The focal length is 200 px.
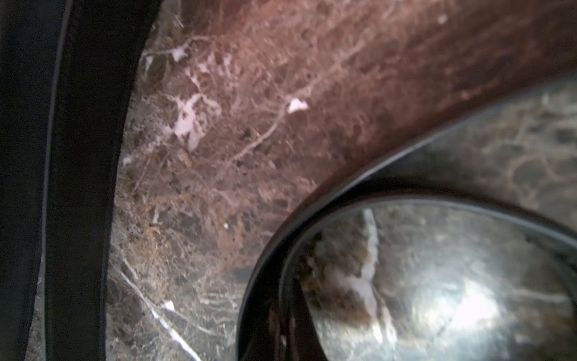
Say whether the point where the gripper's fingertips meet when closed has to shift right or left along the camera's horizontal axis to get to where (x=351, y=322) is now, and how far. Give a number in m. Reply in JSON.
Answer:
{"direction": "right", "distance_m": 0.031}

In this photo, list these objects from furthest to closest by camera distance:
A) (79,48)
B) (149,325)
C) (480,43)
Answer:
(149,325), (79,48), (480,43)

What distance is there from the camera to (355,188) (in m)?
0.085

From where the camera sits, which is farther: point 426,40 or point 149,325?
point 149,325

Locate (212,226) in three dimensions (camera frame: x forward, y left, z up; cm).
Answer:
(11.4, 4.0, -2.7)

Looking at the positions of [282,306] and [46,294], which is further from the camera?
[46,294]

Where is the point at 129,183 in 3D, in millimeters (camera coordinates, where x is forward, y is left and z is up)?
(132, 101, -5)

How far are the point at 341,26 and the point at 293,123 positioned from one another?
40 millimetres

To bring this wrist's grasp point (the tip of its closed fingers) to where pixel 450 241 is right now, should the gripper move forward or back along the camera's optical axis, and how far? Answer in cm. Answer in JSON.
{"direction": "back", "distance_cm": 1.8}

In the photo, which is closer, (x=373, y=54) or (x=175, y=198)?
(x=373, y=54)

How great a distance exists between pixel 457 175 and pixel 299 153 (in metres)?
0.060

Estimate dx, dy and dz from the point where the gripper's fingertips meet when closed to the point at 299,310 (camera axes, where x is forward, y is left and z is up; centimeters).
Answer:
(-2.2, -0.6, 0.5)

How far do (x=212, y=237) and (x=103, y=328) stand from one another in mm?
132

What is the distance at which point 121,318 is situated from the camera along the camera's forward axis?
0.148 metres

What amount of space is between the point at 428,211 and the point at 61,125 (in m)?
0.180

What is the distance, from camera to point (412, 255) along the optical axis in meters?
0.082

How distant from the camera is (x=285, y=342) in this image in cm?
7.6

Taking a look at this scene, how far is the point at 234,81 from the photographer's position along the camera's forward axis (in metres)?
0.100

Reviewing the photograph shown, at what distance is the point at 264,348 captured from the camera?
0.059 metres

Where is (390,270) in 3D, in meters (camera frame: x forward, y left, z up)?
(0.085, -0.045, -0.037)

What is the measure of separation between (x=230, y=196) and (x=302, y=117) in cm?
5.3

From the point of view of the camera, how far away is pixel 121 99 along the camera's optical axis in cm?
12.3

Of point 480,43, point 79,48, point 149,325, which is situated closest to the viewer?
point 480,43

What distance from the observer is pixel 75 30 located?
97mm

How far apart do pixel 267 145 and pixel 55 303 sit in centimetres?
16.3

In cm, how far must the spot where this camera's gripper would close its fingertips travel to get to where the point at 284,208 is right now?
3.6

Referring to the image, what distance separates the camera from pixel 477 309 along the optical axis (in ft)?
0.250
